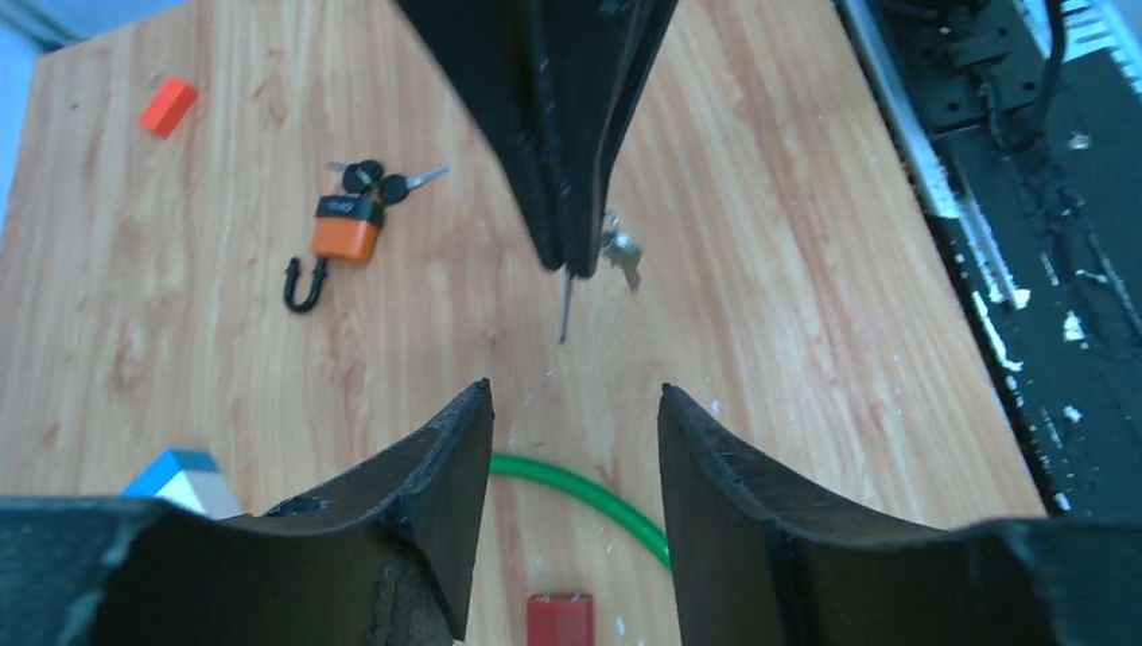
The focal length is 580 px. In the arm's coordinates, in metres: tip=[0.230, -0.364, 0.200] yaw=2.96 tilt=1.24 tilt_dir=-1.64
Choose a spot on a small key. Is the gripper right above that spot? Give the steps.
Small key: at (397, 185)
Going straight down, the gripper lands at: (673, 467)
Offset right in the image ≈ -0.186 m
Offset up in the image ≈ 0.198 m
Image right, in the arm's axes = (cos(yaw), sin(yaw)) = (cos(2.96), sin(2.96)) = (-0.984, 0.181)
Image up, in the arm's axes = (-sin(yaw), cos(yaw)) = (-0.181, -0.984)
Move = offset right × image right + offset up × image up = -0.186 × (-0.984, 0.181) + 0.198 × (-0.181, -0.984) = (0.147, -0.228) m
New position = tip + move = (0.230, -0.364) + (0.147, -0.228) = (0.377, -0.592) m
Distance to move = √(0.147² + (-0.228)²) = 0.271 m
Lined up (within 0.02 m)? 0.271 ≥ 0.02, so no
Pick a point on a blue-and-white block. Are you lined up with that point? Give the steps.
Blue-and-white block: at (179, 478)
Going straight down, the gripper lands at: (673, 467)
Offset right in the image ≈ -0.297 m
Offset up in the image ≈ -0.008 m
Image right, in the arm's axes = (cos(yaw), sin(yaw)) = (cos(2.96), sin(2.96)) = (-0.984, 0.181)
Image up, in the arm's axes = (-sin(yaw), cos(yaw)) = (-0.181, -0.984)
Move = offset right × image right + offset up × image up = -0.297 × (-0.984, 0.181) + (-0.008) × (-0.181, -0.984) = (0.294, -0.046) m
New position = tip + move = (0.230, -0.364) + (0.294, -0.046) = (0.524, -0.410) m
Distance to move = √(0.294² + (-0.046)²) = 0.298 m
Lined up (within 0.02 m)? 0.298 ≥ 0.02, so no
